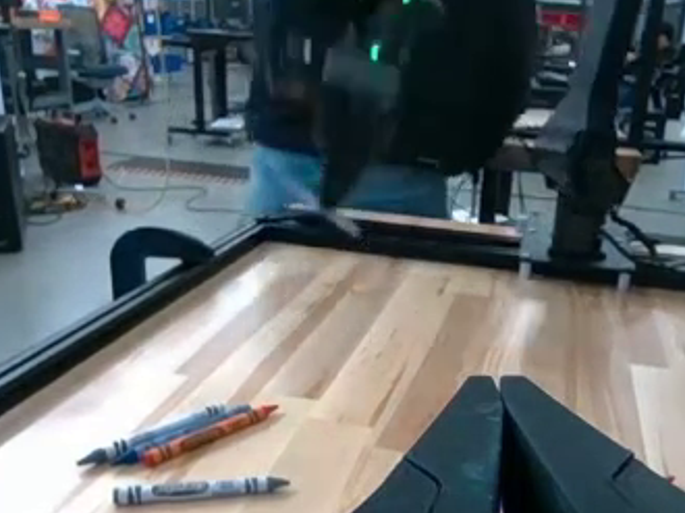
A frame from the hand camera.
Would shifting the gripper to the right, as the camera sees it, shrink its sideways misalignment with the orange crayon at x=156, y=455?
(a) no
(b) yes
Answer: (a)
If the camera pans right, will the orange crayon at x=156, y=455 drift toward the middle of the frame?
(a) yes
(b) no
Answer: (b)
